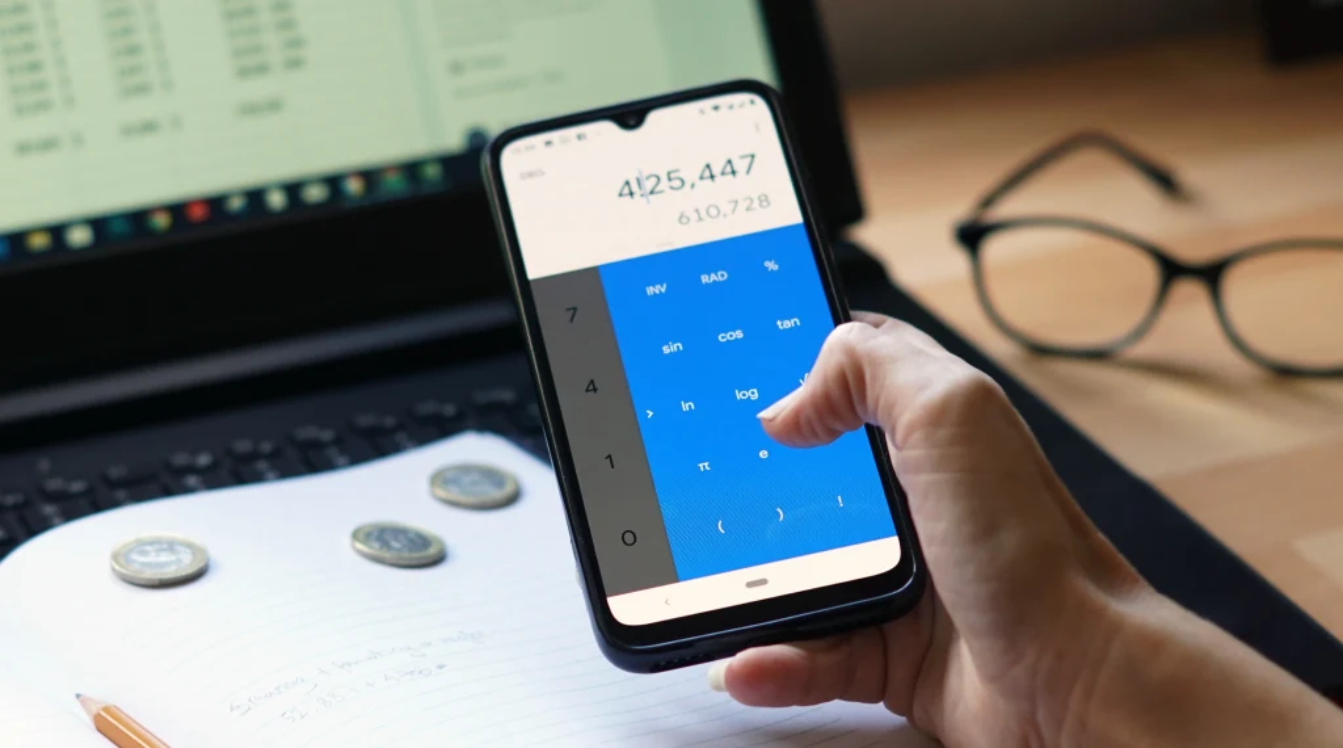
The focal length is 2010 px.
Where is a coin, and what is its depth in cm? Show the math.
Pixel: (159, 561)
Endpoints: (112, 562), (209, 559)
Size in the image = √((209 − 112)² + (562 − 559)²) = 97 px
True size ≈ 2.3 cm
Distance = focal length × true size ÷ size in the image = 2010 × 2.3 ÷ 97 = 47.7 cm
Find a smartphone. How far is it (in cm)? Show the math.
Pixel: (689, 381)
Endpoints: (617, 106), (766, 642)
Size in the image = √((766 − 617)² + (642 − 106)²) = 556 px
True size ≈ 13.0 cm
Distance = focal length × true size ÷ size in the image = 2010 × 13.0 ÷ 556 = 47.0 cm
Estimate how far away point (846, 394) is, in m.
0.446
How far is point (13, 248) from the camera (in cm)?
56.3
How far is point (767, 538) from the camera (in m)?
0.457
